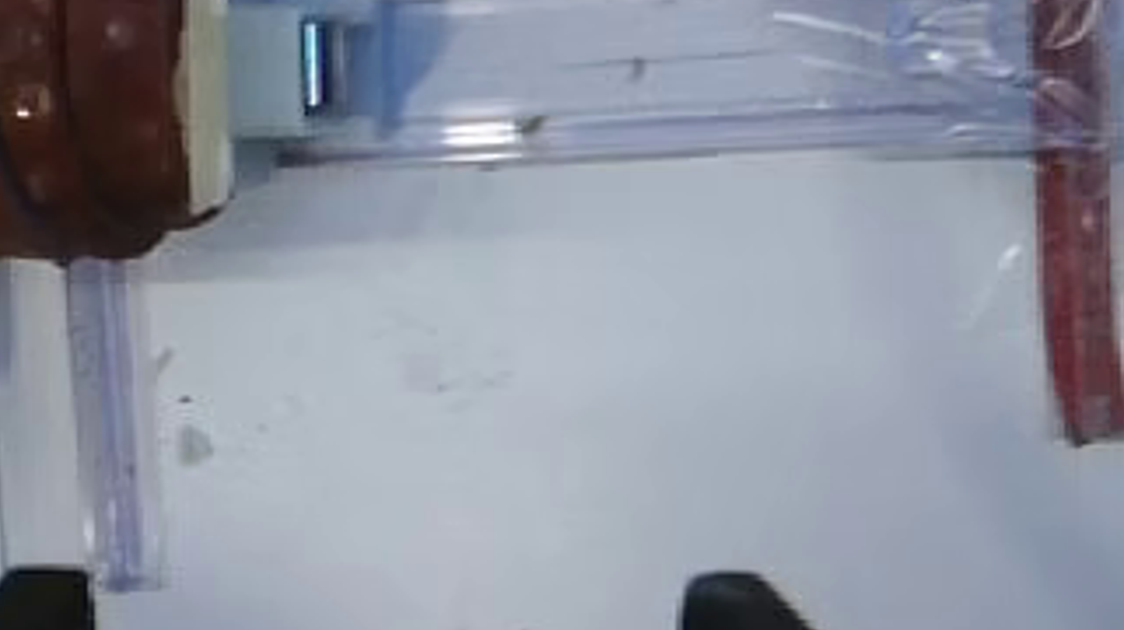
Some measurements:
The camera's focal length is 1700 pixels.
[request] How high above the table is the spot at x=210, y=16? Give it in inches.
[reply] 2.1 in
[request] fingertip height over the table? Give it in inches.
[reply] 6.5 in
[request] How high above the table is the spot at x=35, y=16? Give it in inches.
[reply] 2.3 in
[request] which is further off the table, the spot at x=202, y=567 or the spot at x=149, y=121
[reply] the spot at x=149, y=121
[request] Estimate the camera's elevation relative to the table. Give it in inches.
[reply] 11.0 in
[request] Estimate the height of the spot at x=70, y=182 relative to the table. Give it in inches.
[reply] 2.1 in
